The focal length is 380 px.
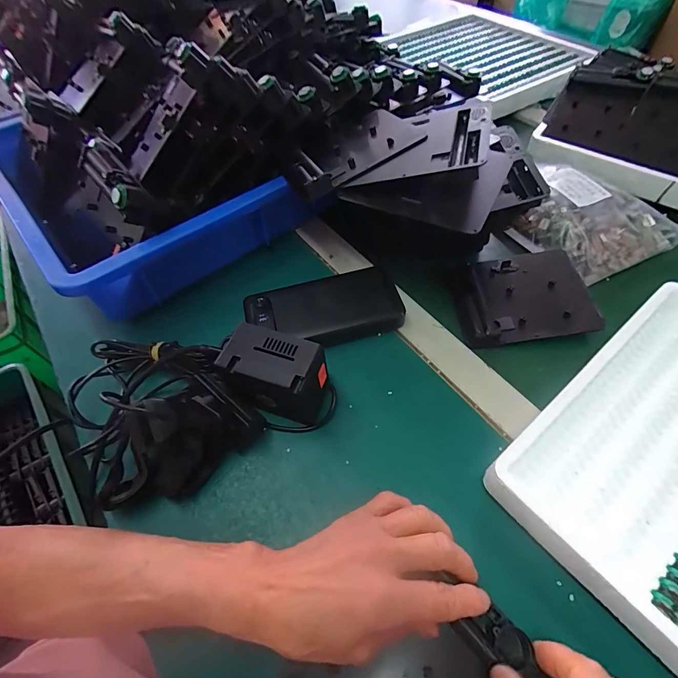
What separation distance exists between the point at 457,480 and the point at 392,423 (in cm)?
7.0

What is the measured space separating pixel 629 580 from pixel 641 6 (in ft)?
6.924

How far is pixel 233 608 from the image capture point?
223 mm

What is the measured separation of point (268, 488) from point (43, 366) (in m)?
1.026

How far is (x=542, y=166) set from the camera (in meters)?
0.483

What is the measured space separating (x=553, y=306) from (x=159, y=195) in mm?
405

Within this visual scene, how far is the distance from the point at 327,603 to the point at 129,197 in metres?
0.355

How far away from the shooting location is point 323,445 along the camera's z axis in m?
0.323

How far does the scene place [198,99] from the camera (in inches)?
13.69

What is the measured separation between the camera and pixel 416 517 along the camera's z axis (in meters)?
0.248

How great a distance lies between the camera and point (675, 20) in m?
1.410

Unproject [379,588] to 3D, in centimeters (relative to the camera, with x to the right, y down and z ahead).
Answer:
(2.3, 13.8, 20.7)

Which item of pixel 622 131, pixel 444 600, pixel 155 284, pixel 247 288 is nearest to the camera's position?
pixel 444 600

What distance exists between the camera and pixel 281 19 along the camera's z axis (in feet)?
1.492

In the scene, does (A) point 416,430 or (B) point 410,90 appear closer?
(A) point 416,430

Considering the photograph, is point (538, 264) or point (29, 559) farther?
point (538, 264)

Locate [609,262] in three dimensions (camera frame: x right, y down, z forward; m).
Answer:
(0.299, -0.085, 0.414)

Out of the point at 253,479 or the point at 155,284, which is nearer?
the point at 253,479

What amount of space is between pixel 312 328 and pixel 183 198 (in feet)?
0.604

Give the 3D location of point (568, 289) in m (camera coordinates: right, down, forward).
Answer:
(0.239, -0.052, 0.390)

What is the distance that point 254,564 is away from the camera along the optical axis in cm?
24.3

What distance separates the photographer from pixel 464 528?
290 millimetres

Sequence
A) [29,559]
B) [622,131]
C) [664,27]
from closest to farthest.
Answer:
[29,559], [622,131], [664,27]
